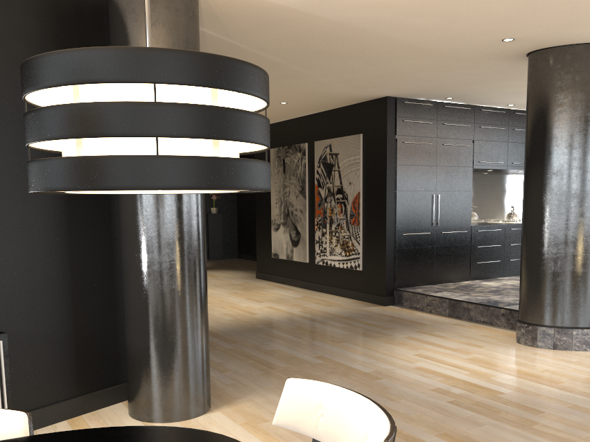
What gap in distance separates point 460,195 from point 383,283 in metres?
1.77

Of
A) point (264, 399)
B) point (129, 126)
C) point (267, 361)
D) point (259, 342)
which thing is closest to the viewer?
point (129, 126)

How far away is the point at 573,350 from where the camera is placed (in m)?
5.54

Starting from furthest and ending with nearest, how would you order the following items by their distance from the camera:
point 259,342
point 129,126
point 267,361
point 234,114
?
point 259,342 > point 267,361 > point 234,114 > point 129,126

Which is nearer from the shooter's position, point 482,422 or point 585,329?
point 482,422

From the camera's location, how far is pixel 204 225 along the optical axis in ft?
13.3

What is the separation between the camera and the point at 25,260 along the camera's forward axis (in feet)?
12.2

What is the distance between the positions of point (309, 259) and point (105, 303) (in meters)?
5.78

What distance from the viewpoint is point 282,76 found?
267 inches

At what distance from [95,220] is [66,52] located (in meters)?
3.09

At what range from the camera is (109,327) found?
4191 mm

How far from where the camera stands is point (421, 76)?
6.85 m

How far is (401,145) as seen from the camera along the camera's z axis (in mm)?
8166

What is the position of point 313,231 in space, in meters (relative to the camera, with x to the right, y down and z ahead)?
(0.29, 0.16, 9.62)

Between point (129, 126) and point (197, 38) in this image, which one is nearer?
point (129, 126)

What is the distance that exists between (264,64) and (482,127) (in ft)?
13.2

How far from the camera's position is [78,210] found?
4019mm

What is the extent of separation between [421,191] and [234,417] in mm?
5216

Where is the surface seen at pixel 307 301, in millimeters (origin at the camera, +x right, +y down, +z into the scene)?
(178, 1138, 8634)

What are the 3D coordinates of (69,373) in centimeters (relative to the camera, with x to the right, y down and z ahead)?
(-148, 100, 394)

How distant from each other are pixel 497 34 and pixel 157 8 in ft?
9.43

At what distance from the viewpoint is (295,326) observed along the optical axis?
269 inches

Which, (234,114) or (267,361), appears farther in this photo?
(267,361)
